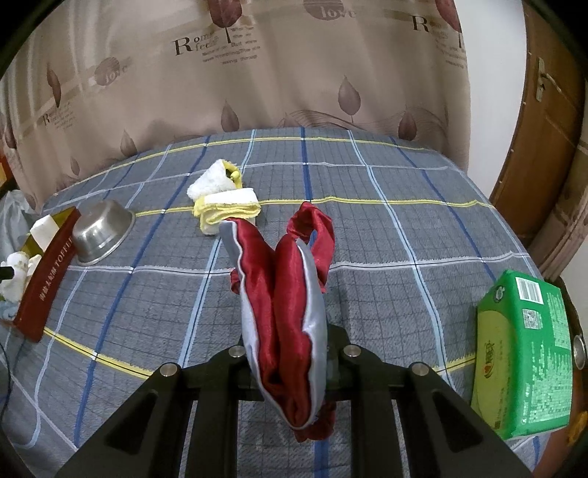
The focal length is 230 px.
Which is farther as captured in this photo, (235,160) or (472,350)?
(235,160)

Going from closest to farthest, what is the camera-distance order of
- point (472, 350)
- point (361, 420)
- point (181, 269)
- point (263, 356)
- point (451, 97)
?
point (361, 420), point (263, 356), point (472, 350), point (181, 269), point (451, 97)

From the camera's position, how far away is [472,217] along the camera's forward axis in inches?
9.98

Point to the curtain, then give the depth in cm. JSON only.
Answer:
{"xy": [294, 66], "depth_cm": 35.1}

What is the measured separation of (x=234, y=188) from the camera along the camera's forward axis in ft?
0.907

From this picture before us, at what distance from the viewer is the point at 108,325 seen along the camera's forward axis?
0.529ft

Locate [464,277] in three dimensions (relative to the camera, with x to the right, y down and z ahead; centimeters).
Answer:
(18.1, 2.9, 18.7)

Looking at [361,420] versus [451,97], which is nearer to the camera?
[361,420]

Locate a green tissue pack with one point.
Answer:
(526, 353)

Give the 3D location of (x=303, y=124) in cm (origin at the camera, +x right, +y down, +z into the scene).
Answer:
(2.4, -28.2, 45.4)

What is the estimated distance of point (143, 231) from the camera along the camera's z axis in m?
0.261

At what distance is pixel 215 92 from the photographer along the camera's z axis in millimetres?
378

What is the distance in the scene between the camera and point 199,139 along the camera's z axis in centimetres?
44.0

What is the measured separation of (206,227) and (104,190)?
0.378 m

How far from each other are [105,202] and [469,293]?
0.486 metres

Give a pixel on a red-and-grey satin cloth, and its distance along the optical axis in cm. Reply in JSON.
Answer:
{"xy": [283, 294], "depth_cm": 7.6}

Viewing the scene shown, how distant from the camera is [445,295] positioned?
17.6 centimetres

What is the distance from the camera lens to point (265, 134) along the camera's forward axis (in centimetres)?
43.2

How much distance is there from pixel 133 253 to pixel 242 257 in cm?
23.1

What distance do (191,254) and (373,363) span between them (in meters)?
0.214
